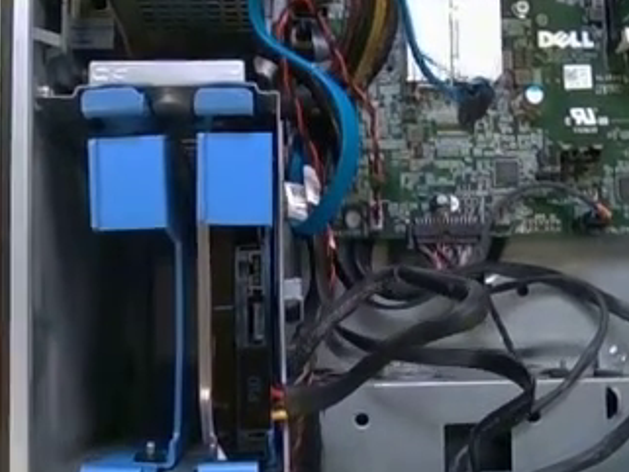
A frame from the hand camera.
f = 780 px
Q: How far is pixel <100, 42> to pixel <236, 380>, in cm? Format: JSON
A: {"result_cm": 11.1}
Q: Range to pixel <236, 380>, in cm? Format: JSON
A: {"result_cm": 21.4}
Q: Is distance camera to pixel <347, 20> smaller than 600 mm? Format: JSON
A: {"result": true}
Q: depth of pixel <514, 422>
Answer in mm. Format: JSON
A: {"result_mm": 272}
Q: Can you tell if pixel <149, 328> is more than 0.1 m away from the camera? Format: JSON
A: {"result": true}
